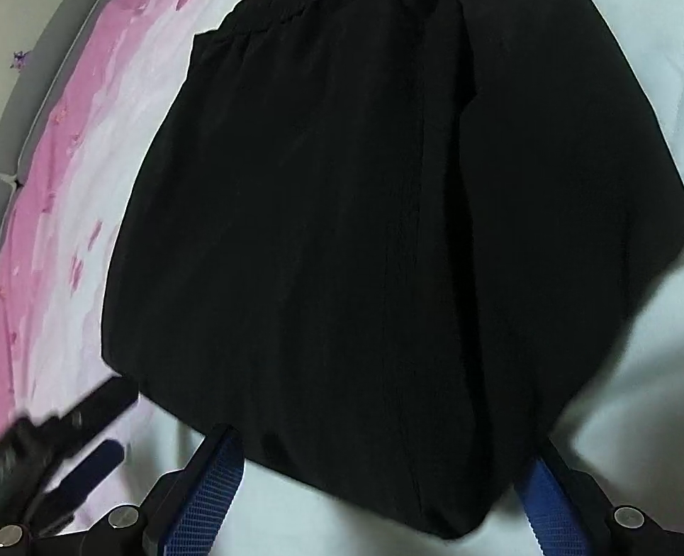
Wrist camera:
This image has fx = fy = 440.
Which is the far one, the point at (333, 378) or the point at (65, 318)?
The point at (65, 318)
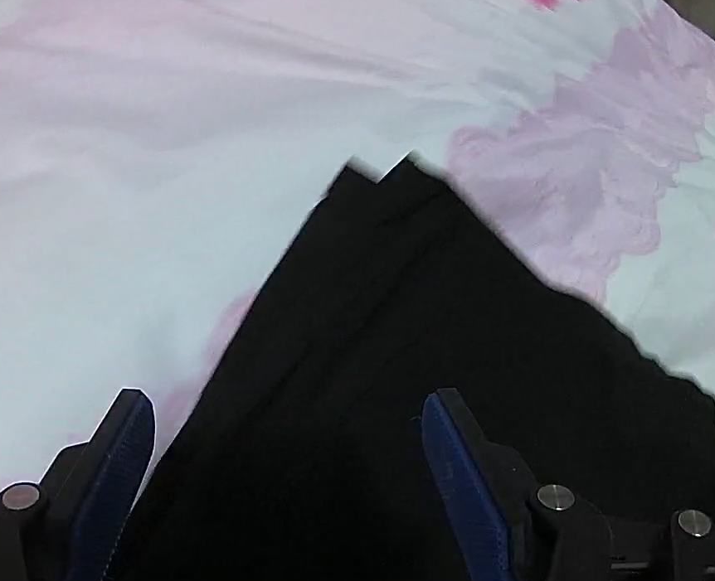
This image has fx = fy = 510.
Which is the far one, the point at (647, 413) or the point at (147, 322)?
The point at (647, 413)
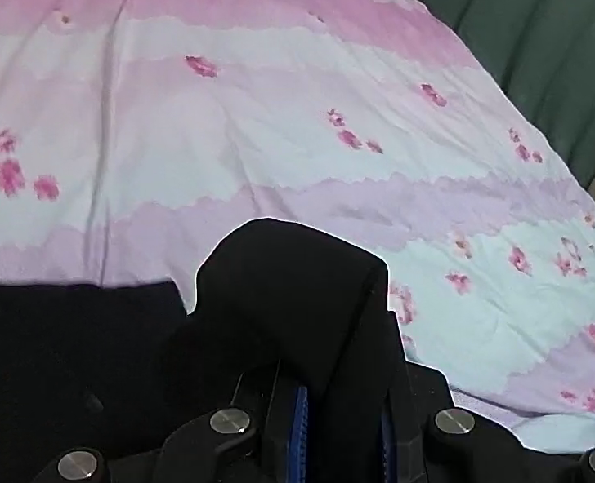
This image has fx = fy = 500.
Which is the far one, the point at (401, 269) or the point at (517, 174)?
The point at (517, 174)
